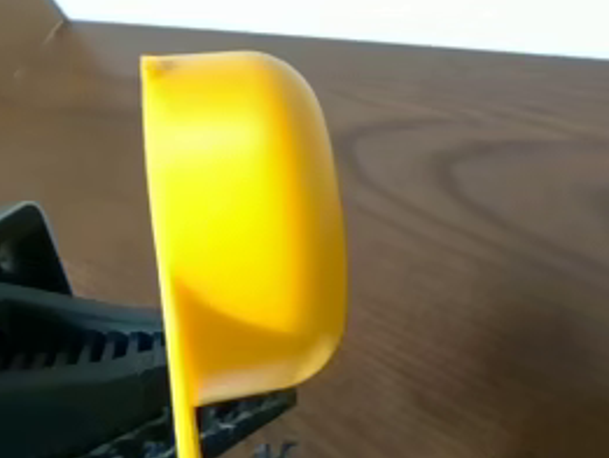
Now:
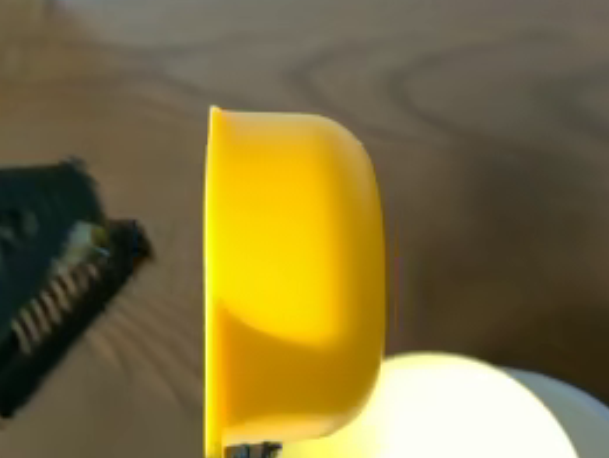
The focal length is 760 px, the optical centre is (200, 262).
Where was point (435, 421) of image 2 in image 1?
out of view
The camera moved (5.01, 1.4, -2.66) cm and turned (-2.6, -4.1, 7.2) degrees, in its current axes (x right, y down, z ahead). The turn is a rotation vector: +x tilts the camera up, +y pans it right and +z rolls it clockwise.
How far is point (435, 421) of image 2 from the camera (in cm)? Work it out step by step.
In image 1: out of view, so can't triangulate
Depth ≈ 29.1 cm
